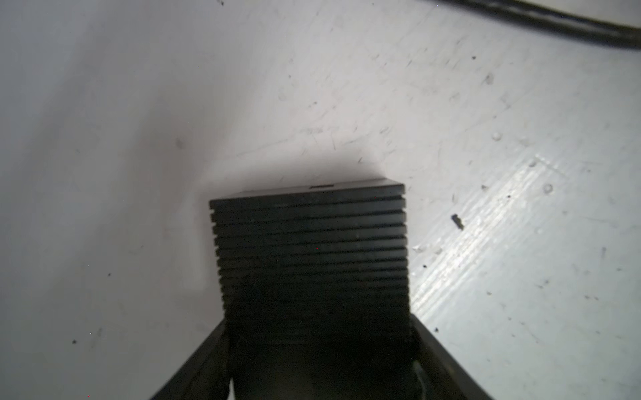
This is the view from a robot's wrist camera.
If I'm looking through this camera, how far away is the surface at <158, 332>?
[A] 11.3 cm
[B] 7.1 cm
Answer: [A] 11.3 cm
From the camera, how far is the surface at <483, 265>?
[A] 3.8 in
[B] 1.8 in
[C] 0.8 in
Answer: [A] 3.8 in
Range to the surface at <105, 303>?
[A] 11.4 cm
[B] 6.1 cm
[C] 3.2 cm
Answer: [A] 11.4 cm
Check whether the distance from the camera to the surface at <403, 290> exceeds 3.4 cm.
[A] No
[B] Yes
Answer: [B] Yes
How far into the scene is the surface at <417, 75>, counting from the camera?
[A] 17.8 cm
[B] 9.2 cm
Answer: [B] 9.2 cm
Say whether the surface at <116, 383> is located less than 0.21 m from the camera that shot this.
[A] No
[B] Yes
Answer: [B] Yes
